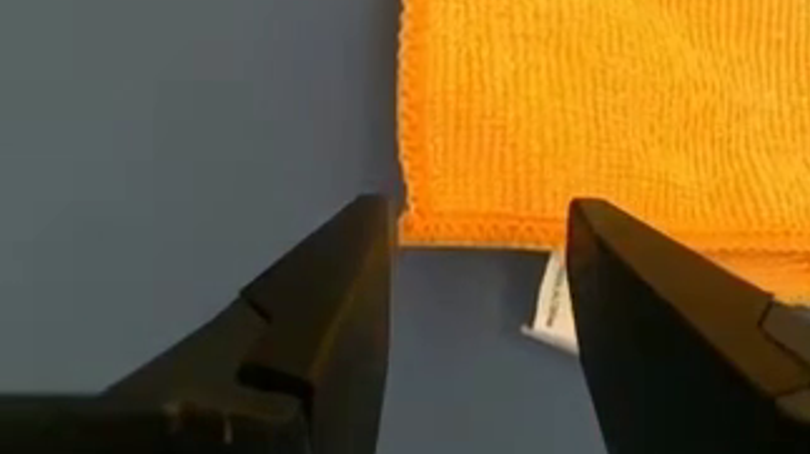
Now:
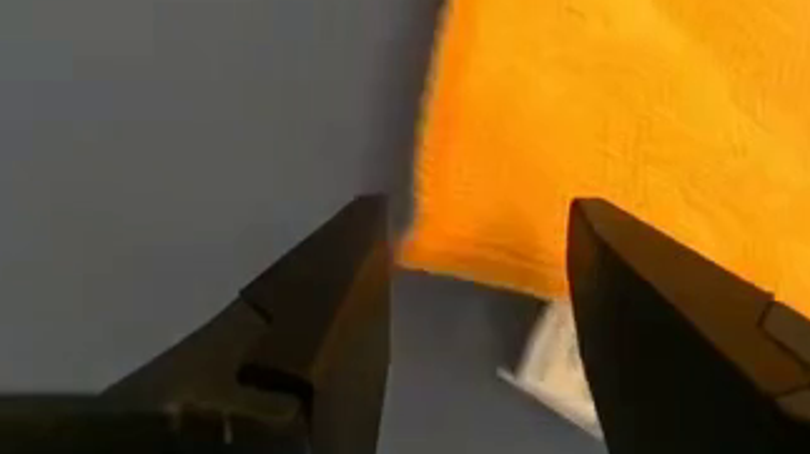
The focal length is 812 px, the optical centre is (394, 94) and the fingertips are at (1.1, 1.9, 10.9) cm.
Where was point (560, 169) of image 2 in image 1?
[530, 132]
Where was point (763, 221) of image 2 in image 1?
[737, 144]
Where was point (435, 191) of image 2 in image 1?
[420, 175]
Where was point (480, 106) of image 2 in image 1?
[449, 92]
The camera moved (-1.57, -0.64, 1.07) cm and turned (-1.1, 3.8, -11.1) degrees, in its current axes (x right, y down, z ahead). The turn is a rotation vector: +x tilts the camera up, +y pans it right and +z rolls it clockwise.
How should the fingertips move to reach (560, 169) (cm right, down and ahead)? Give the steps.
Match in image 1: (530, 132)
Lens distortion: small
Without the rotation = (530, 132) rotated by (1.1, -3.8, 11.1) degrees = (467, 136)
Shift in x = 467 - 560 = -93 px
Pixels from centre = 467 - 394 = 73 px
Depth = (focal length · move right - pixels from centre · move ahead) / shift = (812 · (-1.57) - 73 · 1.07) / (-93) = (-1274.84 - 78.11) / (-93) = -1352.95 / (-93) = 14.5 cm
Right of the camera = (x - centre x) · depth / focal length = (560 - 394) · 14.5 / 812 = 3.0 cm
Down from the camera = (y - centre y) · depth / focal length = (169 - 94) · 14.5 / 812 = 1.3 cm
Offset = (right, down, depth) - fingertips = (3.0, 1.3, 14.5) - (1.1, 1.9, 10.9) = (1.9, -0.6, 3.6) cm
Is that point where the fingertips would close? no
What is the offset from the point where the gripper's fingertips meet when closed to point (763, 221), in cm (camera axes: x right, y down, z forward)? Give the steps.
Match in image 1: (737, 144)
Lens distortion: small
Without the rotation = (737, 144) rotated by (1.1, -3.8, 11.1) degrees = (661, 186)
Shift in x = 661 - 763 = -102 px
Pixels from centre = 661 - 394 = 267 px
Depth = (focal length · move right - pixels from centre · move ahead) / shift = (812 · (-1.57) - 267 · 1.07) / (-102) = (-1274.84 - 285.69) / (-102) = -1560.53 / (-102) = 15.3 cm
Right of the camera = (x - centre x) · depth / focal length = (763 - 394) · 15.3 / 812 = 7.0 cm
Down from the camera = (y - centre y) · depth / focal length = (221 - 94) · 15.3 / 812 = 2.4 cm
Offset = (right, down, depth) - fingertips = (7.0, 2.4, 15.3) - (1.1, 1.9, 10.9) = (5.9, 0.5, 4.4) cm
Is that point where the fingertips would close? no
